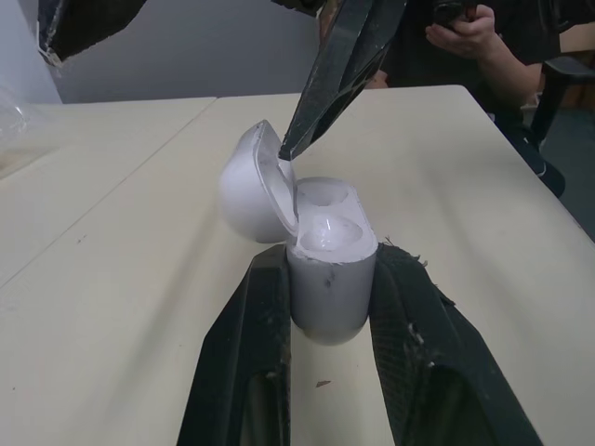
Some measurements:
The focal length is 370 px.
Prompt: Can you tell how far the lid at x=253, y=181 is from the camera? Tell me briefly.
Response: Measured from the camera, the lid at x=253, y=181 is 80 millimeters away.

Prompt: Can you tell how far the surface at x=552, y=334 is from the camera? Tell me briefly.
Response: Measured from the camera, the surface at x=552, y=334 is 180 millimeters away.

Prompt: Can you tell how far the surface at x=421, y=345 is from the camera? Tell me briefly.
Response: Measured from the camera, the surface at x=421, y=345 is 60 millimeters away.

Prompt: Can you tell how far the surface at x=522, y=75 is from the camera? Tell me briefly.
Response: Measured from the camera, the surface at x=522, y=75 is 859 millimeters away.

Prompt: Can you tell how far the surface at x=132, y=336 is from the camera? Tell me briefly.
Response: Measured from the camera, the surface at x=132, y=336 is 203 millimeters away.

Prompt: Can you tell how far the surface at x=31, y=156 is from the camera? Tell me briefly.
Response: Measured from the camera, the surface at x=31, y=156 is 453 millimeters away.

